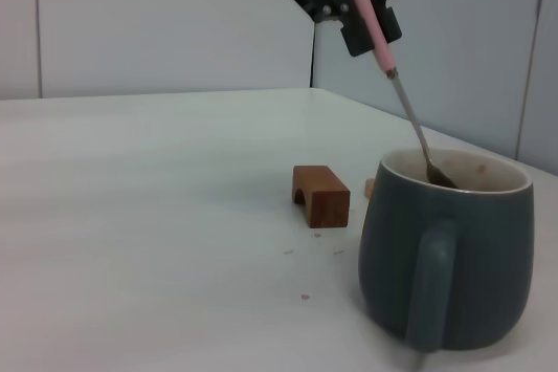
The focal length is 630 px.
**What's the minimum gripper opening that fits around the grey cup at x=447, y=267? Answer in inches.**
3.5 in

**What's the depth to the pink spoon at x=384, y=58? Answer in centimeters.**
36.5 cm

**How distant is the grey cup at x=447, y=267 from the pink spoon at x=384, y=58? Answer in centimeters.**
12.8 cm

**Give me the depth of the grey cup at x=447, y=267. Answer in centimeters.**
29.2 cm

